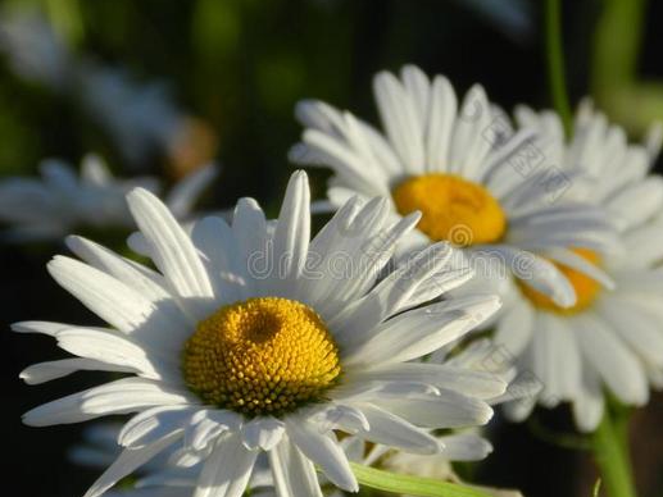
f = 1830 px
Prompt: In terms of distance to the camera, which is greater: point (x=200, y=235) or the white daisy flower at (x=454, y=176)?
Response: white daisy flower at (x=454, y=176)

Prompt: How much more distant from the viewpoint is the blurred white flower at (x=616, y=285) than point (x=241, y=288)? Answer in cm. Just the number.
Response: 7.1

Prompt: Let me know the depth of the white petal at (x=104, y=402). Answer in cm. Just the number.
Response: 25.3

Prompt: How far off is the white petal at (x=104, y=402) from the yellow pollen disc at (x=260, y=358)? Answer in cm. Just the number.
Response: 3.0

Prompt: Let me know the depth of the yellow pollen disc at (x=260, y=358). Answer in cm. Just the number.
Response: 27.5

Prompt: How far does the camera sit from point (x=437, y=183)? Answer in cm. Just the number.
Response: 33.6

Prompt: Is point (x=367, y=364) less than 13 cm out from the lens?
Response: No.

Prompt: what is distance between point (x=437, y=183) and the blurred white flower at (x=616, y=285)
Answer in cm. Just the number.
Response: 4.9

